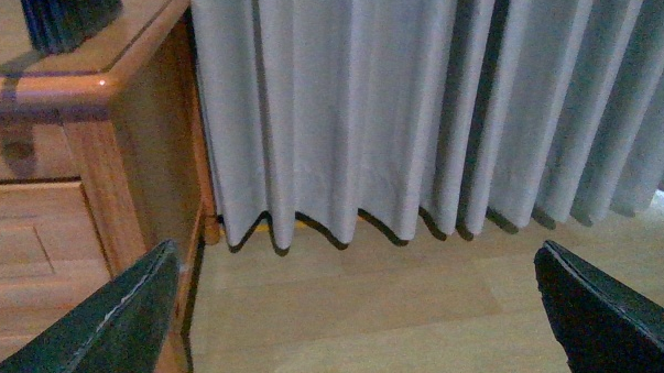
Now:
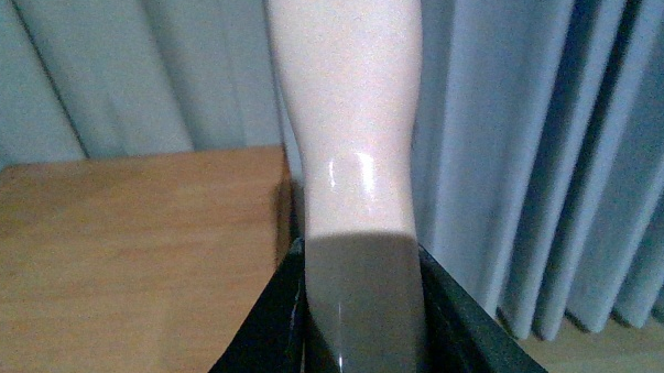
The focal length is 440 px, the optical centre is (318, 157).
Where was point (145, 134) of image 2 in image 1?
hidden
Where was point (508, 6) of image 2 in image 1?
out of view
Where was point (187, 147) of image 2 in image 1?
hidden
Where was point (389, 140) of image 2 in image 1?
out of view
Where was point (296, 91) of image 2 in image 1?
out of view
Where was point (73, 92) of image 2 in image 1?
out of view
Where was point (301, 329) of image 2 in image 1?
on the gripper
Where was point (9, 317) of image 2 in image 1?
out of view
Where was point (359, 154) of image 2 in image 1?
out of view
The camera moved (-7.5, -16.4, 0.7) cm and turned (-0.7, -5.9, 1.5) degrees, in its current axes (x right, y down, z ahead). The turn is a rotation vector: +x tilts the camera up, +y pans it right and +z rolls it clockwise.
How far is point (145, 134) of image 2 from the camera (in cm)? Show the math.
Match in image 1: hidden, so can't triangulate
Depth ≈ 74.2 cm
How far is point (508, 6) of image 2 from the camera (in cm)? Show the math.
Match in image 1: out of view, so can't triangulate
Depth ≈ 59.5 cm
